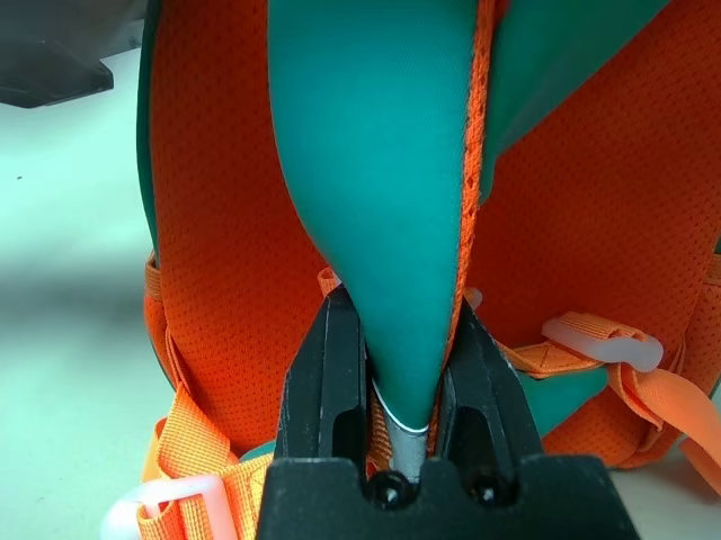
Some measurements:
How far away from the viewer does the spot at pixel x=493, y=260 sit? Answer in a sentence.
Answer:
The camera's distance to the spot at pixel x=493, y=260 comes out to 14.6cm.
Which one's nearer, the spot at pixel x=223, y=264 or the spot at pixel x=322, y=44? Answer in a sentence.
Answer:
In the depth comparison of the spot at pixel x=223, y=264 and the spot at pixel x=322, y=44, the closer one is the spot at pixel x=322, y=44.
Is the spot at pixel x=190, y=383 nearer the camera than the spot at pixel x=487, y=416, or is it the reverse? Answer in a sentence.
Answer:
For the spot at pixel x=190, y=383 versus the spot at pixel x=487, y=416, closer to the camera is the spot at pixel x=487, y=416.
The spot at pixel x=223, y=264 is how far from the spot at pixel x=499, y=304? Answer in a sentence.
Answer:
The real-world distance between the spot at pixel x=499, y=304 and the spot at pixel x=223, y=264 is approximately 9.4cm.
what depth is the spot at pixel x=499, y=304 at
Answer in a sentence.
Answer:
Seen from the camera, the spot at pixel x=499, y=304 lies at a depth of 15.3cm.
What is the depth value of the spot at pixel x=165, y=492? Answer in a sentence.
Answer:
From the look of it, the spot at pixel x=165, y=492 is 12.5cm from the camera.
